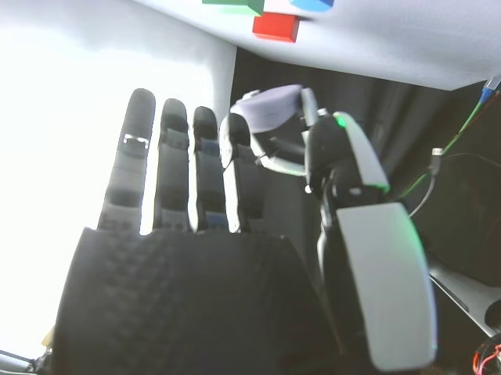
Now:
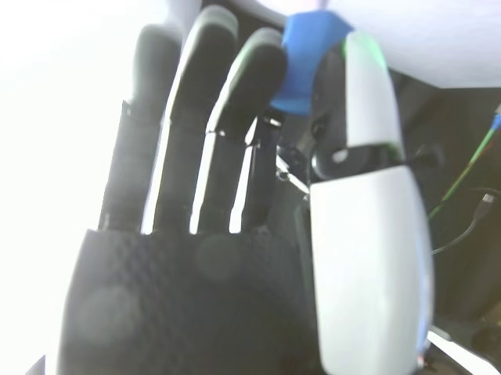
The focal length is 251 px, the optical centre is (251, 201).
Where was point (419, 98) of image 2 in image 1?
[434, 100]
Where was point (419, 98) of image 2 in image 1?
[433, 100]
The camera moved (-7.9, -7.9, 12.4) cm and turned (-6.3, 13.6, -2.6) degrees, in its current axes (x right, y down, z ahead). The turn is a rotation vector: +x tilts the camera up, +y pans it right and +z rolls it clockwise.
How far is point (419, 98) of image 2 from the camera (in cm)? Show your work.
In image 1: (433, 100)
Lens distortion: too large to triangulate
Estimated depth ≈ 65.0 cm
